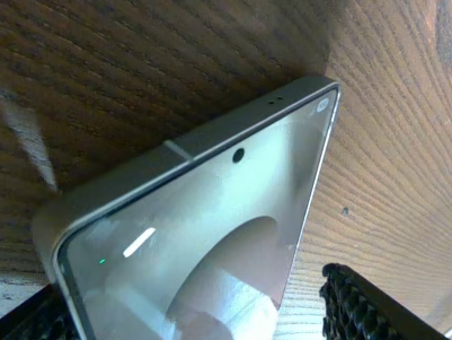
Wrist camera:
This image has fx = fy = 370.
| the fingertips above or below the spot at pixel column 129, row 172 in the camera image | below |
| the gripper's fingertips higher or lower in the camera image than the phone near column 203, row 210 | lower |
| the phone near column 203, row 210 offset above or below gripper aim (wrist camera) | up: 0.02 m |
